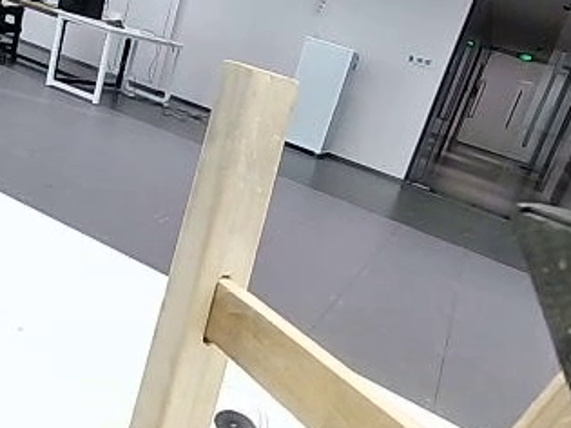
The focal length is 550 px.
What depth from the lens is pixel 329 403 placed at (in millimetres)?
201

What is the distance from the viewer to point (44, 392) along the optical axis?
1.125 feet

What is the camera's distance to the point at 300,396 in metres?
0.21

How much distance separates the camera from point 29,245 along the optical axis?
51.3cm

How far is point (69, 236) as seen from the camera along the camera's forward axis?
22.03 inches

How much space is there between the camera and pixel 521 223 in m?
0.09

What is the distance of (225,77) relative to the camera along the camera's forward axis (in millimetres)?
221

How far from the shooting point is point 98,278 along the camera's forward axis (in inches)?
19.60

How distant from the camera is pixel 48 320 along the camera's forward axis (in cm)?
41.3
